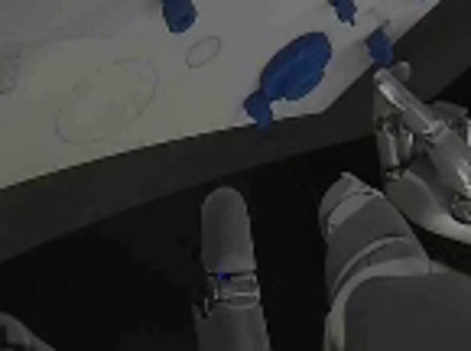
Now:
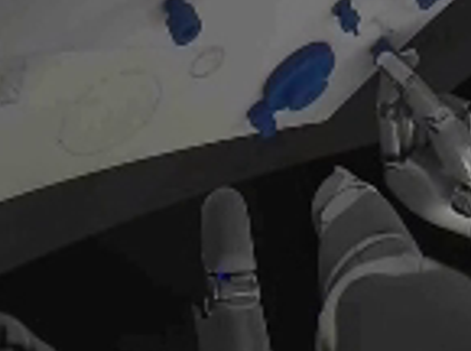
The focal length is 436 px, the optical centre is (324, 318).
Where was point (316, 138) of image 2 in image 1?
[314, 128]
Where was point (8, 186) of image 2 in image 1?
[4, 176]
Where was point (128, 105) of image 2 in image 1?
[124, 95]
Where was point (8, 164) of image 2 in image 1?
[4, 153]
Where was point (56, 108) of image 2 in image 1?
[52, 98]
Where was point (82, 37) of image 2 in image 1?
[78, 26]
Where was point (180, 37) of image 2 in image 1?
[176, 26]
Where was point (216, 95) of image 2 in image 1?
[212, 85]
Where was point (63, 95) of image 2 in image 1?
[59, 85]
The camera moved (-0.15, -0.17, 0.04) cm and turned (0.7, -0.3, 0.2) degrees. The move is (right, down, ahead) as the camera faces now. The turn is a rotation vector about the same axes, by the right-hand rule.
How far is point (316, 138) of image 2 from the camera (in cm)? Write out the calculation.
In image 1: (314, 128)
Lens distortion: too large to triangulate
Depth by eye: about 53.1 cm
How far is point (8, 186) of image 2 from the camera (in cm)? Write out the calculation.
In image 1: (4, 176)
Lens distortion: too large to triangulate
Depth by eye: about 20.2 cm
